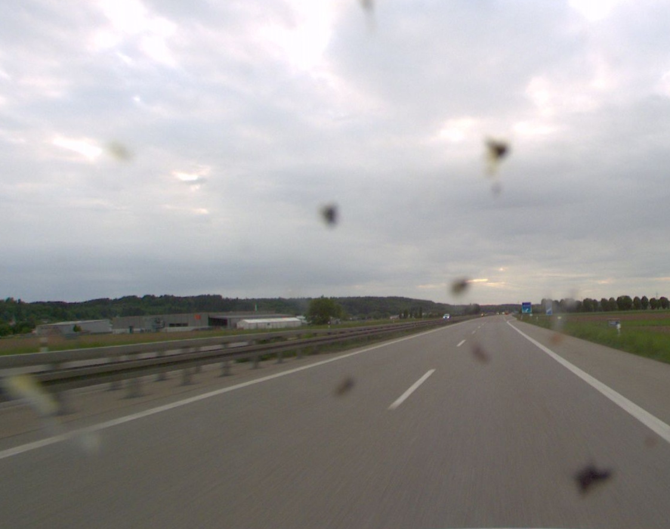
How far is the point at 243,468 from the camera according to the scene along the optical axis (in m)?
5.98

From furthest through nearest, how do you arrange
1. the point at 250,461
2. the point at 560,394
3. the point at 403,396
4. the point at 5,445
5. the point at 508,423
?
the point at 403,396 → the point at 560,394 → the point at 5,445 → the point at 508,423 → the point at 250,461

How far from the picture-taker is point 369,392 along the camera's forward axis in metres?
11.1

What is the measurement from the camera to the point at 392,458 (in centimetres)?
591

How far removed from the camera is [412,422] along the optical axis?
25.6ft

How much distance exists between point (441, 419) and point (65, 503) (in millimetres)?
4486

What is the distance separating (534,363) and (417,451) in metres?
10.9

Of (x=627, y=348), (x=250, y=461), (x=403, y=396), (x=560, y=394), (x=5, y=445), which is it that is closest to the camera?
(x=250, y=461)

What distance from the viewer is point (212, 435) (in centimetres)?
773

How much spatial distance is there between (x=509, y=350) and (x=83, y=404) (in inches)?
576

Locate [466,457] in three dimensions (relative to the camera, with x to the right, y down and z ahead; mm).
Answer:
(1373, 1982, 5778)

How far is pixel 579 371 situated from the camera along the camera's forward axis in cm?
1320

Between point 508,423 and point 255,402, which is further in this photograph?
point 255,402

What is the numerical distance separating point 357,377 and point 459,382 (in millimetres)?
2736

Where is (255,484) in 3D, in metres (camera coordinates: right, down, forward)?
(-0.65, 1.94, 5.37)

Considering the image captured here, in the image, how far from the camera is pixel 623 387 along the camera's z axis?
10155 millimetres

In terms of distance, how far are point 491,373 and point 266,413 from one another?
6.61m

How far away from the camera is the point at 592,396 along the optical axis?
9.23 meters

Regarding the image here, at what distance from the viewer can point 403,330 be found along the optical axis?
45.2 meters

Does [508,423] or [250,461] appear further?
[508,423]

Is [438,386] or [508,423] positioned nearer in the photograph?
[508,423]

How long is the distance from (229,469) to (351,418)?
2803 millimetres

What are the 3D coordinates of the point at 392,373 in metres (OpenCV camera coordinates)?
(1.49, 2.69, 14.42)
